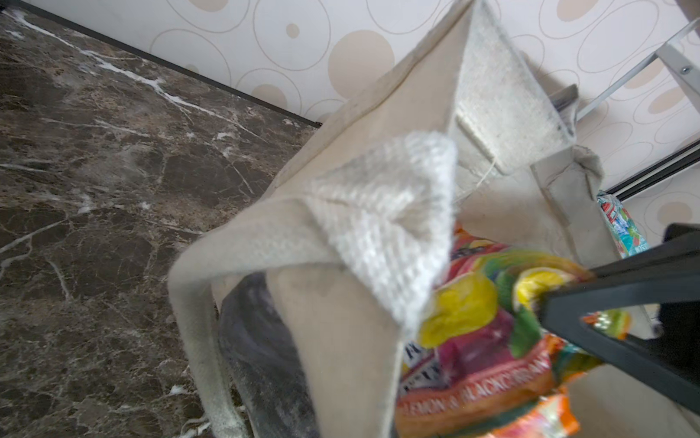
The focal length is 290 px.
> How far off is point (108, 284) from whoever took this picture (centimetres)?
about 24.6cm
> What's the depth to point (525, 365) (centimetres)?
about 11.7cm
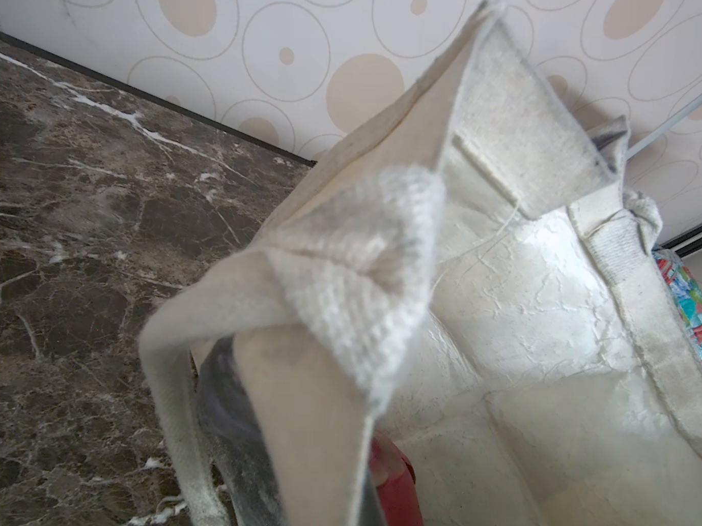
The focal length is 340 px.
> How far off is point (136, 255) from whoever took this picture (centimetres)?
about 30.1cm
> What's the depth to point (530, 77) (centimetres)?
about 9.5cm
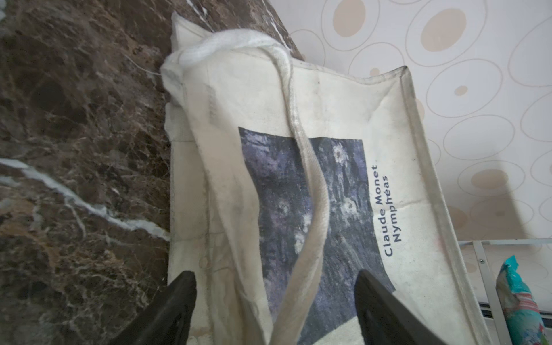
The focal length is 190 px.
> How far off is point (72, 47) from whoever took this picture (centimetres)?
about 14.6cm
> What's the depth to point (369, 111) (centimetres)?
about 26.5cm
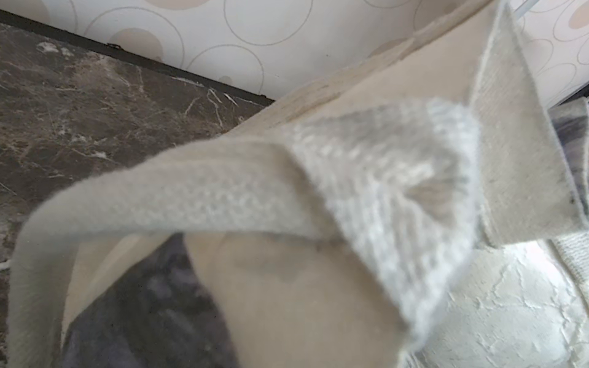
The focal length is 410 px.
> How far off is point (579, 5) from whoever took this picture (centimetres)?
about 58.7cm
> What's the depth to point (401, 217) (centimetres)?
about 5.7cm
